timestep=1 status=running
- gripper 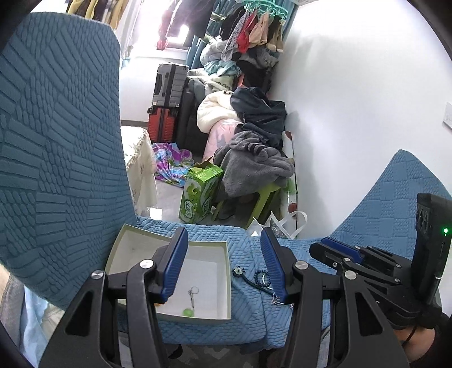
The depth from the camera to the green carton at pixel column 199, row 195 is 0.877 m.
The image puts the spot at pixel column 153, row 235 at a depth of 0.353 m.
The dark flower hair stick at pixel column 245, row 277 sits 0.418 m from the camera.
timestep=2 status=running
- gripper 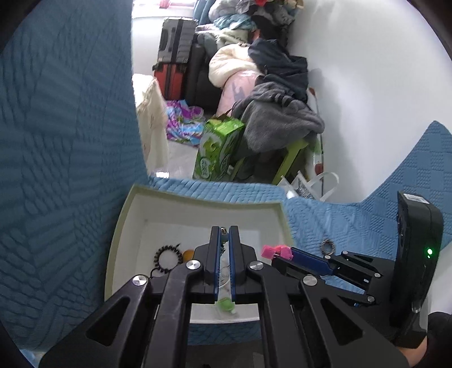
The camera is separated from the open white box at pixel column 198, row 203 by 0.258 m.
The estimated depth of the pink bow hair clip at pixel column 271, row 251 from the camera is 0.172 m.
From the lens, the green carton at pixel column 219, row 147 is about 0.740 m away.
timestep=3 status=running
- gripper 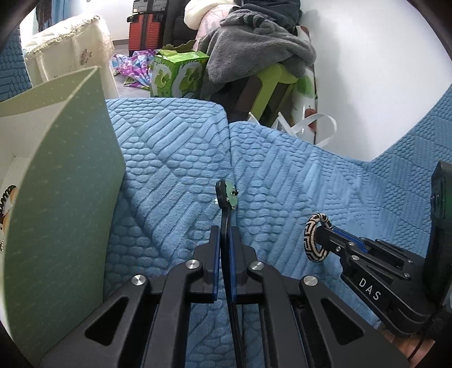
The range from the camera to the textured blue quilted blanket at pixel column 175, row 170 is 0.172 m.
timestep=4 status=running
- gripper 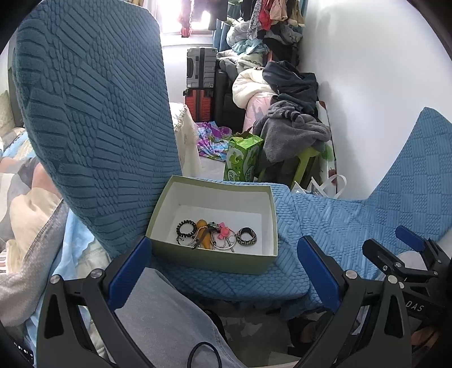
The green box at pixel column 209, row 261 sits 0.312 m from the camera.
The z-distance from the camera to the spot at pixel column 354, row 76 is 0.603 m.
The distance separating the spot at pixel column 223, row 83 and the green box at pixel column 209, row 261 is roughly 1.439 m.
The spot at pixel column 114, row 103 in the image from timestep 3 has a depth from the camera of 0.201 m.
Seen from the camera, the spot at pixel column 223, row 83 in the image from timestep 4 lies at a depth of 1.317 m.
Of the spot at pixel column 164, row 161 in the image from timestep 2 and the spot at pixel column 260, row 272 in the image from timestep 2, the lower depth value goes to the spot at pixel column 260, row 272 in the image from timestep 2.
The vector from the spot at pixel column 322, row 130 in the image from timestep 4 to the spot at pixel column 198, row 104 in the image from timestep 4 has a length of 1.189 m.
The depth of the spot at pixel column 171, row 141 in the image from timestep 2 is 1.124 m.
